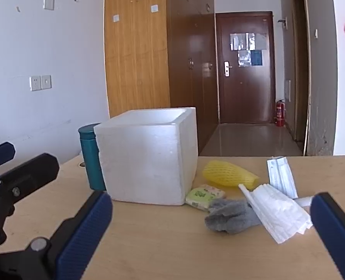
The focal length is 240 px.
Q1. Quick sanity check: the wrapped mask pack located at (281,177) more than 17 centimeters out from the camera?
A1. Yes.

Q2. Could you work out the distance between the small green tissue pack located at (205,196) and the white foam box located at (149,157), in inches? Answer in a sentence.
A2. Taking depth into account, the small green tissue pack located at (205,196) and the white foam box located at (149,157) are 4.9 inches apart.

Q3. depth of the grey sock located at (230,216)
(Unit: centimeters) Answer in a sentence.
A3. The grey sock located at (230,216) appears at a camera distance of 33.6 centimeters.

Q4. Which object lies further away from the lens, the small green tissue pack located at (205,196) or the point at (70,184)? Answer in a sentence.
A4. Checking the small green tissue pack located at (205,196) against the point at (70,184), the farther from the camera turns out to be the point at (70,184).

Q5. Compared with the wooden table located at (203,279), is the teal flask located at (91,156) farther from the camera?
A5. Yes.

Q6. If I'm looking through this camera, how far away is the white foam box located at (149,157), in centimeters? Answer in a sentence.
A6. The white foam box located at (149,157) appears at a camera distance of 42.4 centimeters.

